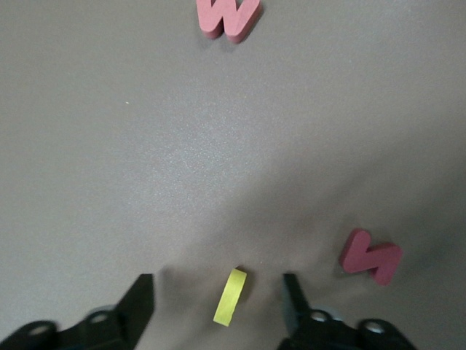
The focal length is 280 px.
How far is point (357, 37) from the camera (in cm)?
14.8
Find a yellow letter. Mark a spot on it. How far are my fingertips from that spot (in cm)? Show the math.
Where the fingertips would meet: at (217, 284), depth ~ 16.4 cm
Yellow letter: at (230, 297), depth ~ 14.1 cm
Ahead = object depth - fingertip depth = 14.1 - 16.4 = -2.3 cm
Right of the fingertips ~ 0.8 cm
Down from the fingertips ~ -0.2 cm
Total distance = sqrt(ahead**2 + right**2 + down**2) = sqrt((-2.3)**2 + 0.8**2 + (-0.2)**2) = 2.4 cm
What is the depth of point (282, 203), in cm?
15.4
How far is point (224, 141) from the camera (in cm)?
15.8
